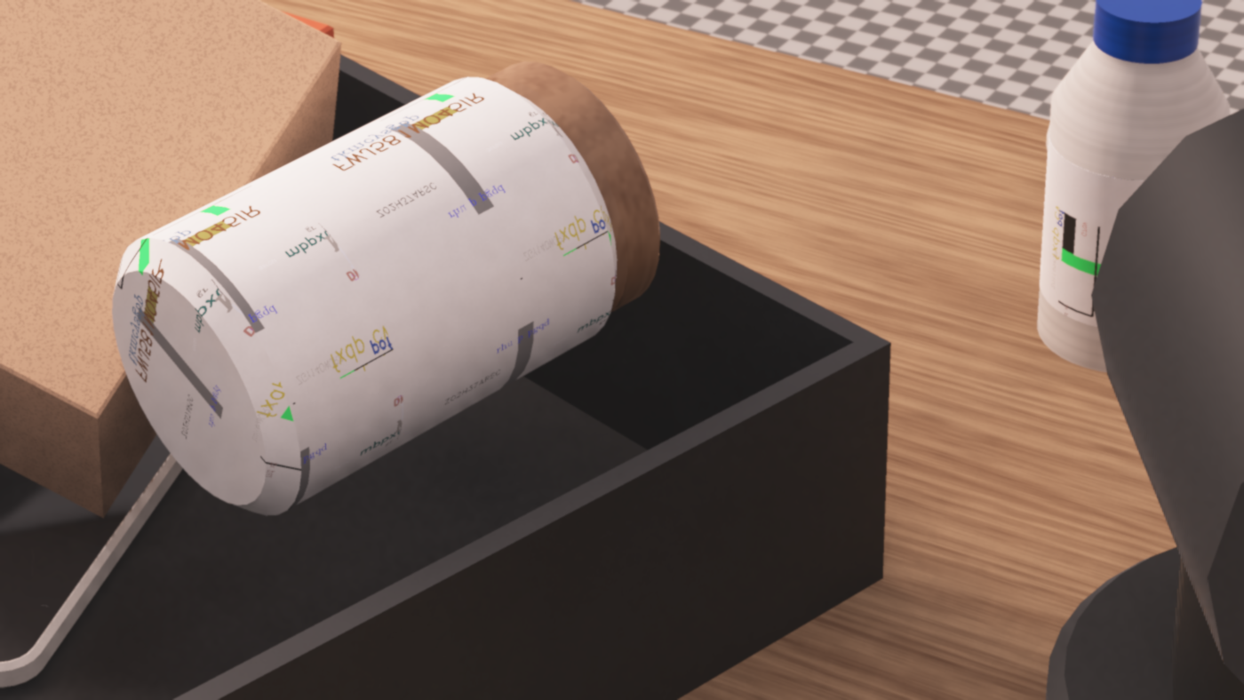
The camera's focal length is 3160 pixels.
| distance from camera to the jar at (384, 282) | 763mm. |
| point (897, 217) behind point (598, 175) (depth) | 217mm. |
| distance from camera to point (6, 172) | 823mm. |
